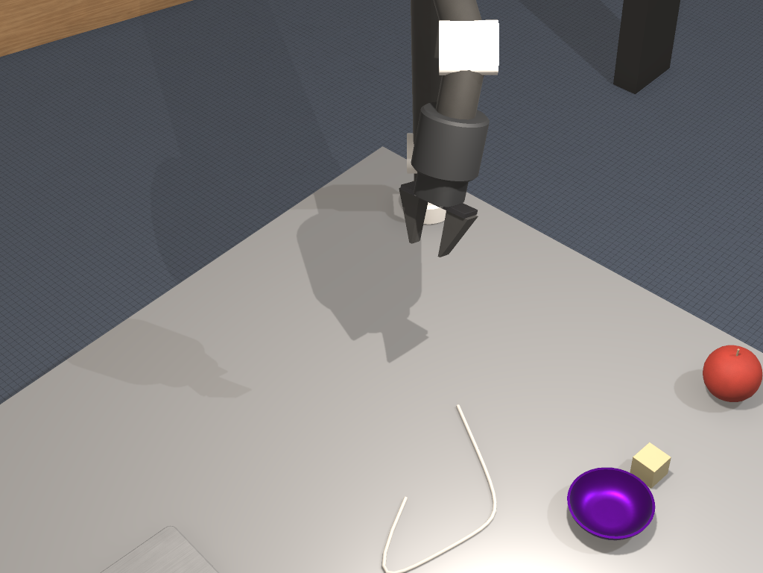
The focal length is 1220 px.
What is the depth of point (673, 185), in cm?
292.9
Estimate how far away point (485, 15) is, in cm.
350.9
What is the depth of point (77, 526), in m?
1.38
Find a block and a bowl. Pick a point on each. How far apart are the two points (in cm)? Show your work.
Block: pixel (650, 465), depth ≈ 137.7 cm
Bowl: pixel (611, 503), depth ≈ 137.2 cm
Offset in the image plane ≈ 6.3 cm
Depth offset = 137.7 - 137.2 = 0.5 cm
Straight-line distance = √(offset in the image plane² + depth offset²) = √(6.3² + 0.5²) = 6.3 cm
